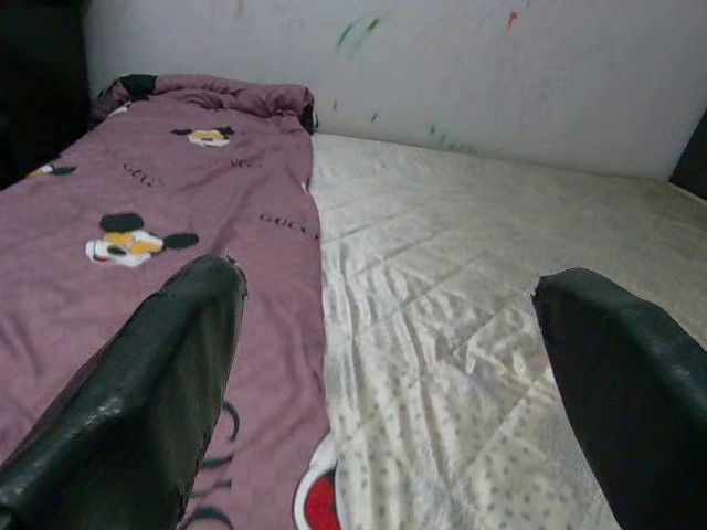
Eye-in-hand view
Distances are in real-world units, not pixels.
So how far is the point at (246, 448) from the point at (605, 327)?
328 mm
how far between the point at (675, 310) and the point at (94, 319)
821 mm
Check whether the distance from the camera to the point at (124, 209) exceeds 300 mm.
Yes
